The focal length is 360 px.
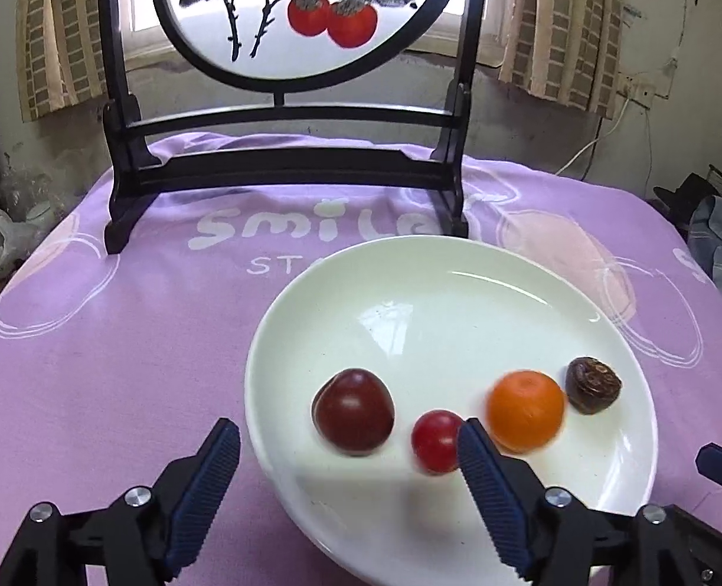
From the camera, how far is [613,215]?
0.414m

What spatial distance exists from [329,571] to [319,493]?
0.134ft

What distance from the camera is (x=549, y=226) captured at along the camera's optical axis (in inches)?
14.37

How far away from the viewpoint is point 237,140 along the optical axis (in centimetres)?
43.6

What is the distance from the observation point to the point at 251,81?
0.962ft

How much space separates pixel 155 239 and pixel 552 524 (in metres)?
0.369

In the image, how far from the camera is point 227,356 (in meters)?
0.219

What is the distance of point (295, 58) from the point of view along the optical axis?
27.1 cm

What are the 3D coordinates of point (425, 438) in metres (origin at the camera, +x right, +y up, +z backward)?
(0.031, -0.068, -0.160)

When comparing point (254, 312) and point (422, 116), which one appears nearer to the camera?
point (254, 312)

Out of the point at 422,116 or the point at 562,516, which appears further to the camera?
the point at 422,116

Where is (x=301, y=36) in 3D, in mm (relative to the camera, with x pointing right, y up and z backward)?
(-48, 226, -256)

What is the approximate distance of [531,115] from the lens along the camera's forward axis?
0.869 meters

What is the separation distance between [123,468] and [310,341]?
139 mm

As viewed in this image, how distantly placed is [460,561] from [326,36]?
1.218 ft

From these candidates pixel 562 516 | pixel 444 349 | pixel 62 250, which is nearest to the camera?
pixel 562 516

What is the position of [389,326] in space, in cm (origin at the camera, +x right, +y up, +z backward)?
(1.9, -2.2, -24.3)

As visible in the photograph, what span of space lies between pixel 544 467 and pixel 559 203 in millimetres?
350

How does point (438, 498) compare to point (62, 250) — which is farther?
point (62, 250)

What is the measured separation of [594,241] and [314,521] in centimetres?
40.2

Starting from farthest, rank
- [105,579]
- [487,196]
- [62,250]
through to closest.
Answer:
[487,196], [62,250], [105,579]

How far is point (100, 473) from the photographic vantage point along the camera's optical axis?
147 mm

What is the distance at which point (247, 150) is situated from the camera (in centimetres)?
33.9
